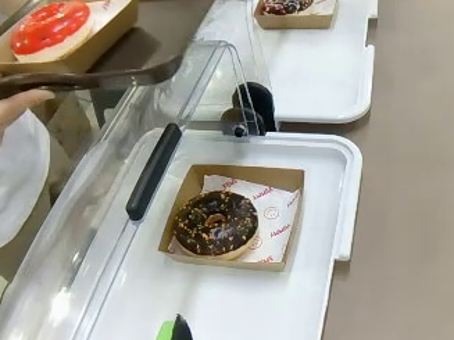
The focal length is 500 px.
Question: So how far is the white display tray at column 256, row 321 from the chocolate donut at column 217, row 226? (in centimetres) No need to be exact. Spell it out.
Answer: Twelve centimetres

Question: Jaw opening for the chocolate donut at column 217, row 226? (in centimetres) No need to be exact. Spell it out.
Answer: Nine centimetres

